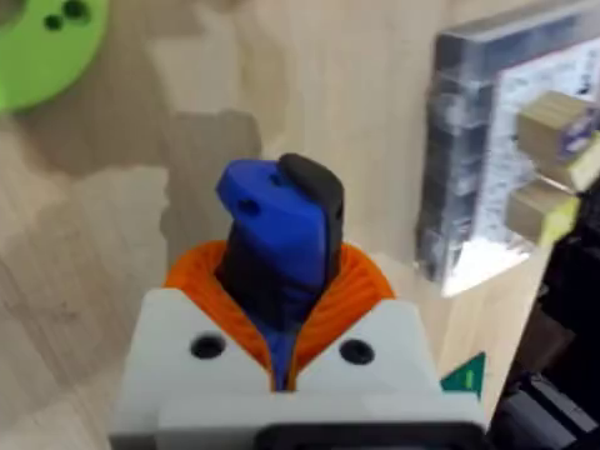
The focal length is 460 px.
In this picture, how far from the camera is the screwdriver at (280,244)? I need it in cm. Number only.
15.9

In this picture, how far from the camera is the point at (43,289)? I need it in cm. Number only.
23.1

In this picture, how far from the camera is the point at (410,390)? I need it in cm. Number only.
12.8

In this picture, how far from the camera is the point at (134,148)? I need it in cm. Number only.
21.5

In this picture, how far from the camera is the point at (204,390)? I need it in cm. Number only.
12.4

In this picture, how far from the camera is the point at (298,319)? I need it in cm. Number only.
17.2

